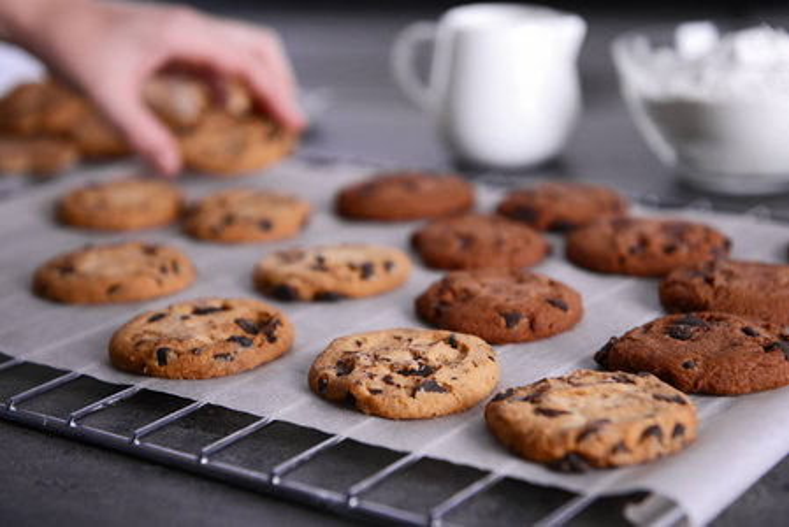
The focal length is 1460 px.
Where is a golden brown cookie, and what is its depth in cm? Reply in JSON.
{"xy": [593, 420], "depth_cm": 44.7}
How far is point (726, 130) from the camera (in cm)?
63.5
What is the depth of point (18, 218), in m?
0.64
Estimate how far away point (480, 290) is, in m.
0.53
